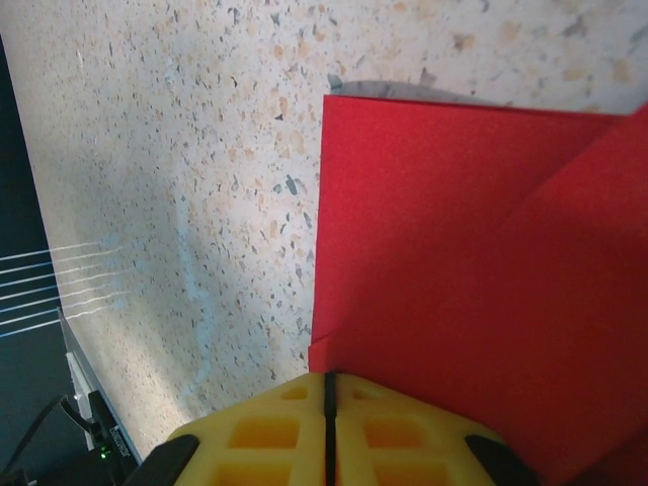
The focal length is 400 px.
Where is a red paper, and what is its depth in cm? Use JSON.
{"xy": [482, 268], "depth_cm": 6.0}
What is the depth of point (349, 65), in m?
0.074
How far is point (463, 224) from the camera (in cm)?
6.1
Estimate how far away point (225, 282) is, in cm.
13.4
